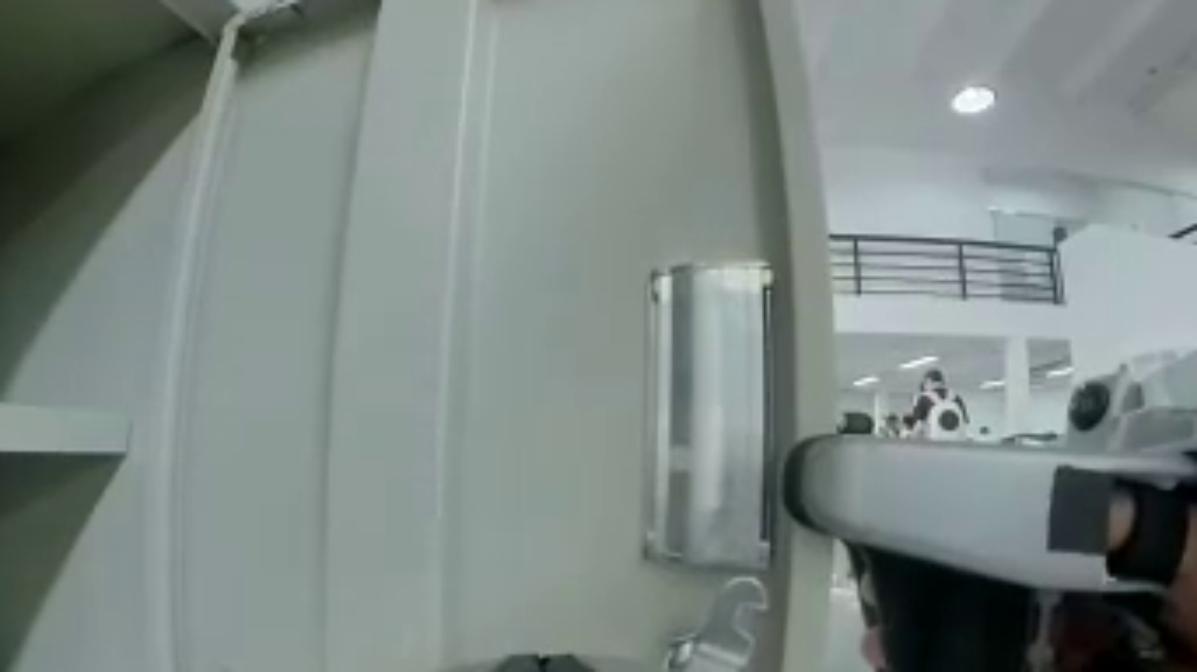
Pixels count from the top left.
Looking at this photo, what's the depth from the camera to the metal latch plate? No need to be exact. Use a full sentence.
In camera coordinates, the metal latch plate has a depth of 6 inches.

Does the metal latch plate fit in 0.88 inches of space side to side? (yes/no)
No.

